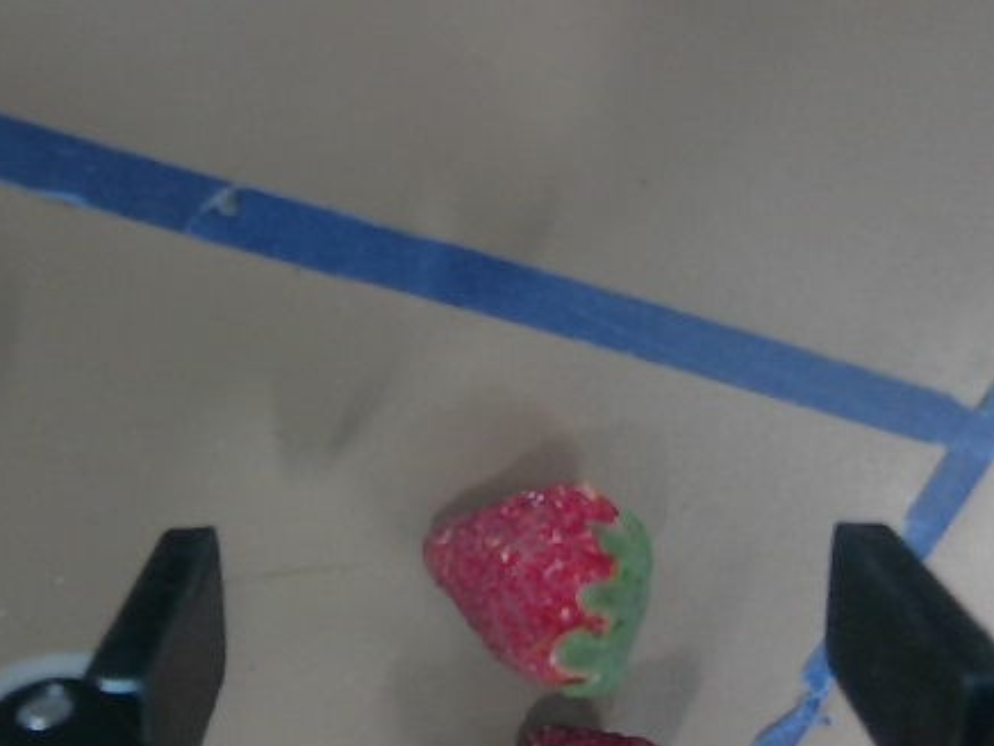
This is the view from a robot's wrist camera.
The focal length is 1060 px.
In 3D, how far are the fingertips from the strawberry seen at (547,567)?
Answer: 0.4 cm.
